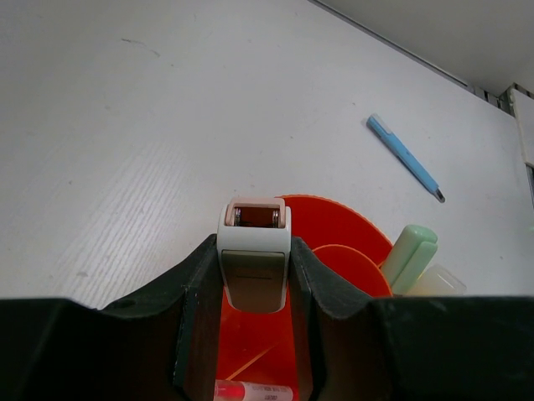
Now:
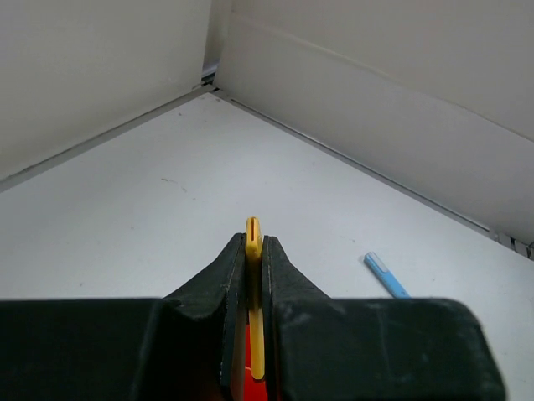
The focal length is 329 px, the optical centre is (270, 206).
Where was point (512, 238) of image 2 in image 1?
[485, 92]
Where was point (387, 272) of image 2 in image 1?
[391, 134]
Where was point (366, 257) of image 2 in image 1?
[370, 120]
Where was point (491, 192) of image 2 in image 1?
[476, 42]
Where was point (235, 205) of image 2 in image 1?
[223, 71]
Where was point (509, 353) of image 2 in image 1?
[491, 197]
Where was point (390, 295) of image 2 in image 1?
[396, 158]
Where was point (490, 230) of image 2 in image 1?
[468, 85]
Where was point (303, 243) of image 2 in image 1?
[305, 110]
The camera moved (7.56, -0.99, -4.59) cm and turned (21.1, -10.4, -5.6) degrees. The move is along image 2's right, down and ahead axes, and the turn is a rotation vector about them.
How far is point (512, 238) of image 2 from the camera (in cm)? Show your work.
Match in image 1: (485, 92)
Lens distortion: small
Corrected for the turn = (485, 92) rotated by (-21.1, 10.4, 5.6) degrees = (574, 237)
Parallax in x = 574 - 512 = 62 px
Pixels from centre = 574 - 270 = 304 px
Depth = (focal length * move right - pixels from centre * move ahead) / parallax = (329 * 7.56 - 304 * (-4.59)) / 62 = (2487.24 - (-1395.36)) / 62 = 3882.6 / 62 = 62.6 cm
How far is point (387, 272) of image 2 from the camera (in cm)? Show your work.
Match in image 1: (391, 134)
Lens distortion: small
Corrected for the turn = (391, 134) rotated by (-21.1, 10.4, 5.6) degrees = (465, 272)
Parallax in x = 465 - 387 = 78 px
Pixels from centre = 465 - 270 = 195 px
Depth = (focal length * move right - pixels from centre * move ahead) / parallax = (329 * 7.56 - 195 * (-4.59)) / 78 = (2487.24 - (-895.05)) / 78 = 3382.29 / 78 = 43.4 cm
